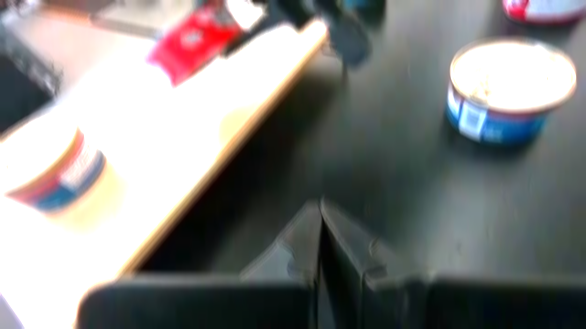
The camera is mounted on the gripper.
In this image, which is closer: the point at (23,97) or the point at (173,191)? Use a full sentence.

Looking at the point at (23,97) and the point at (173,191), the camera sits closer to the point at (173,191).

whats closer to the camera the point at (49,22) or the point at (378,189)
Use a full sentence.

Looking at the point at (49,22) and the point at (378,189), what sits nearer the lens is the point at (378,189).

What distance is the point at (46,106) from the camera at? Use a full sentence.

The z-distance from the camera to the point at (46,106) is 2.28 m.

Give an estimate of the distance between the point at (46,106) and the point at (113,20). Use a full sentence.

distance from the point at (46,106) to the point at (113,20) is roughly 1.28 m

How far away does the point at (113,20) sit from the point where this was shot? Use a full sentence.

Measured from the camera, the point at (113,20) is 3.02 m away.

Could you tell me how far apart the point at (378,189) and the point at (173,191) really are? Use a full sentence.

The straight-line distance between the point at (378,189) and the point at (173,191) is 0.17 m.

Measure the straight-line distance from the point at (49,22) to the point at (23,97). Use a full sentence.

A straight line from the point at (49,22) to the point at (23,97) would be 1.86 m long.

